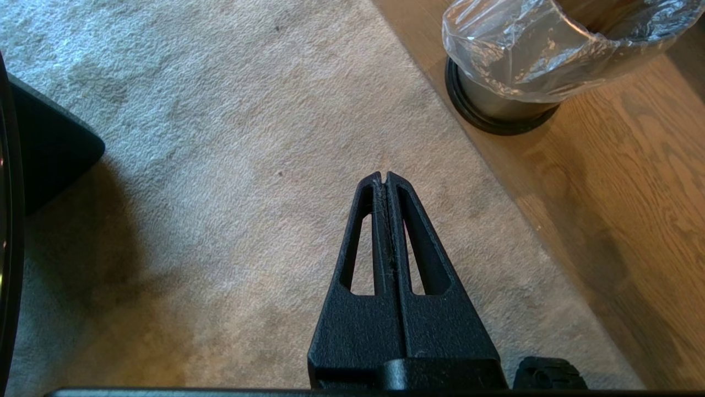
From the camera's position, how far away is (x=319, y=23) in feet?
2.318

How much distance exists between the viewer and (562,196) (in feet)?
2.251

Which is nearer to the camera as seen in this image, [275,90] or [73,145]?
[73,145]

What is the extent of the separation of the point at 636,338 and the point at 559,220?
258mm

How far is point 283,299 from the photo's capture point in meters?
0.651

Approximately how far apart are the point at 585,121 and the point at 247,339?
0.771 m

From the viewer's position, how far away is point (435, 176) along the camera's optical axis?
68.2 centimetres

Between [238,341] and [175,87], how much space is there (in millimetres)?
490

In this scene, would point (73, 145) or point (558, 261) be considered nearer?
point (73, 145)

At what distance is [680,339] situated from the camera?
666 millimetres

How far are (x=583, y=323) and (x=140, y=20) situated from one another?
1.027 metres

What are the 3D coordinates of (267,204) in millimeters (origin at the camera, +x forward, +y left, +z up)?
(666, 156, -1)

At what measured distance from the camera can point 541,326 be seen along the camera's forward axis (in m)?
0.659

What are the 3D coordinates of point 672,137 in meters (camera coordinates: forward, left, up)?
(0.700, -0.633, 0.133)

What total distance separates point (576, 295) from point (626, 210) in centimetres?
19.5

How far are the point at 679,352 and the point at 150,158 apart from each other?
1053 mm

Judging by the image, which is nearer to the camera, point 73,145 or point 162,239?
point 73,145

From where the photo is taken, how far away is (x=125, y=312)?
0.647m

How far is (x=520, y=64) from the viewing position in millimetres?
390

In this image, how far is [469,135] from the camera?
0.693m

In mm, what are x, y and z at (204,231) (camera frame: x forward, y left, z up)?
(659, 271, -50)
